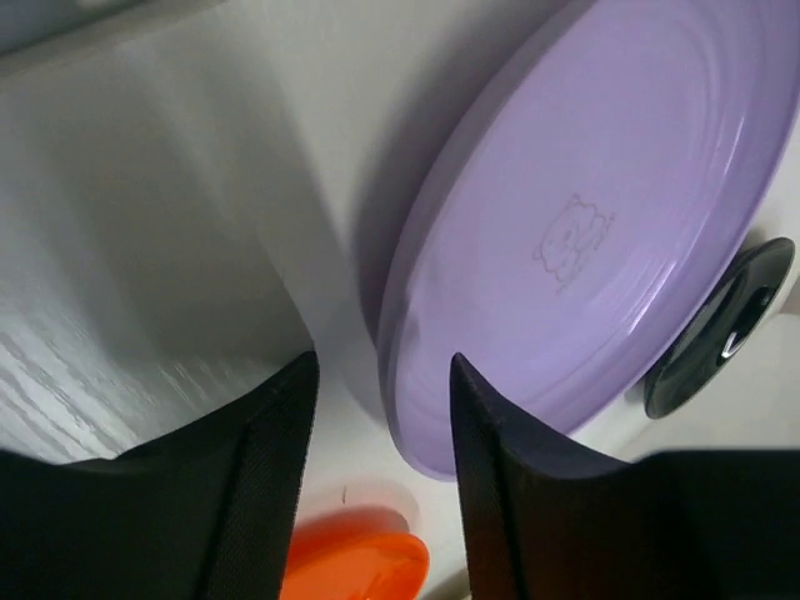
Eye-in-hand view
Test item: indicate whether the lavender plate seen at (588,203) is located left or right of the gripper. right
What is the depth gap between the gripper fingertips and the lavender plate, along the approach direction only (metres)? Number only. 0.071
